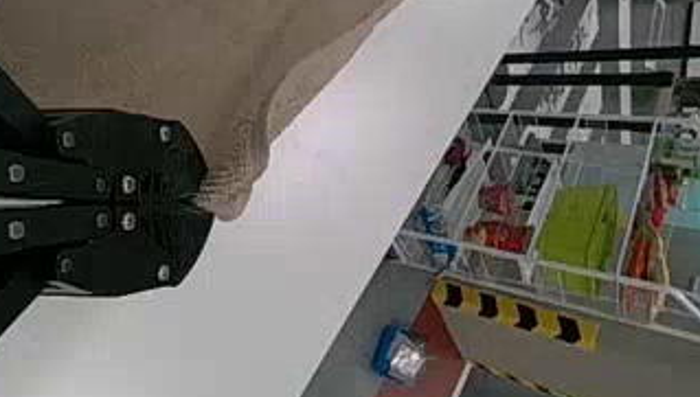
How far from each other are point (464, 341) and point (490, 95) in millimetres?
1400

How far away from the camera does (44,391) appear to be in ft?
1.051

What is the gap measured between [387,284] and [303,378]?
5.412 ft

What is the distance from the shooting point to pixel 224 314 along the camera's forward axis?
1.388ft

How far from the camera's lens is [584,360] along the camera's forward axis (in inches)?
84.00

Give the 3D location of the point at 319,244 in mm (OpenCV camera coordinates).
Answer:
(-32, 49, 504)

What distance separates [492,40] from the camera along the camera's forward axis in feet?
2.459

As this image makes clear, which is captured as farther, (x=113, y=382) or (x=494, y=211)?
(x=494, y=211)

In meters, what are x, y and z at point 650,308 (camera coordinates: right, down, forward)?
(0.930, 0.340, 1.421)

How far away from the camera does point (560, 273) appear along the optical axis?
5.085 feet

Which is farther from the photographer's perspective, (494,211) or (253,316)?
(494,211)

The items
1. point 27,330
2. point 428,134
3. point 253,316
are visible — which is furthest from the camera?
point 428,134

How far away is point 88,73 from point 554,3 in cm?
371.3

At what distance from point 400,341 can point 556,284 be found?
762mm

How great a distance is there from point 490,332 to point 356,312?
85.9cm

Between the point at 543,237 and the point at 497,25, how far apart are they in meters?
1.038

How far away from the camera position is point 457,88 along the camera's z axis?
683mm

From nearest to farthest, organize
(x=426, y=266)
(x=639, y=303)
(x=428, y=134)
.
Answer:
(x=428, y=134), (x=639, y=303), (x=426, y=266)

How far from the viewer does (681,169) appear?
5.409ft

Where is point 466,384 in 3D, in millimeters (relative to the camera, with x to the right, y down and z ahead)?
(773, 1238, 3113)

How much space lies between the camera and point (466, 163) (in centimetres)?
220.8

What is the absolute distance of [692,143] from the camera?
162.3 centimetres

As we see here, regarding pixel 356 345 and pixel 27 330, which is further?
pixel 356 345
